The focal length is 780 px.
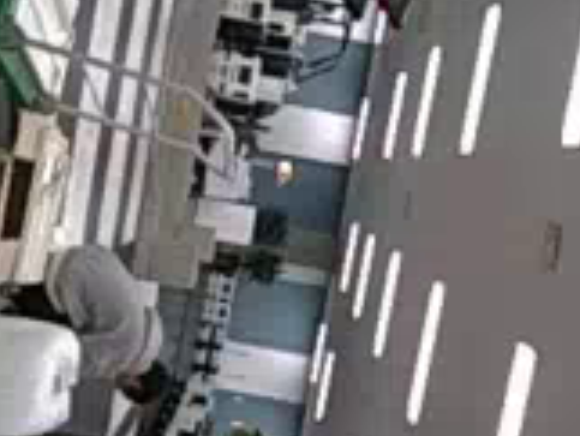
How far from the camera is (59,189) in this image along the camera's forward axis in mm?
3399

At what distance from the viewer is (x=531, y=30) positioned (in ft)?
18.781

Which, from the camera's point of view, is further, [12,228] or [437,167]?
[437,167]

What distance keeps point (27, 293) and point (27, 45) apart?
1270 mm

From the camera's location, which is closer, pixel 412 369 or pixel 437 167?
pixel 412 369

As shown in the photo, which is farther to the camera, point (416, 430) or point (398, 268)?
point (398, 268)

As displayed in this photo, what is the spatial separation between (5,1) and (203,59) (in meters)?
5.029

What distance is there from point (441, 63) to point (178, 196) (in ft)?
10.681

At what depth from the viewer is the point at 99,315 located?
123.38 inches

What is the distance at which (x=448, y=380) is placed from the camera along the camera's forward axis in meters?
6.053

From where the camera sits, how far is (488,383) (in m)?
5.121

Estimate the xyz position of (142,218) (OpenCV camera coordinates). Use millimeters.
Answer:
(-1345, 3, 7131)

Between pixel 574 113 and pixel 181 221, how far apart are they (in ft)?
14.399

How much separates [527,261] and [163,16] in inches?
132.74

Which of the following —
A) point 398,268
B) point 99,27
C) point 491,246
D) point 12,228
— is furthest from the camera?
point 398,268

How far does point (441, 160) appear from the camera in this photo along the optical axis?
783.9 centimetres

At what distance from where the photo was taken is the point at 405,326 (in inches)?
310.61

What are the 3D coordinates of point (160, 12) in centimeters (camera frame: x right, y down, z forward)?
(-99.3, -157.2, 602.8)

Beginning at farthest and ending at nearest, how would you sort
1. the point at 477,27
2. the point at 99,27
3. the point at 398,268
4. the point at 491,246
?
1. the point at 398,268
2. the point at 477,27
3. the point at 491,246
4. the point at 99,27

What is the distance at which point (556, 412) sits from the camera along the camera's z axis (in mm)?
3950

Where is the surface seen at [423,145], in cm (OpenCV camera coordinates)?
(149.5, -80.7, 882.2)

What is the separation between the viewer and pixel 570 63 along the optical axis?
4.771m

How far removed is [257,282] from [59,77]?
9.489 meters
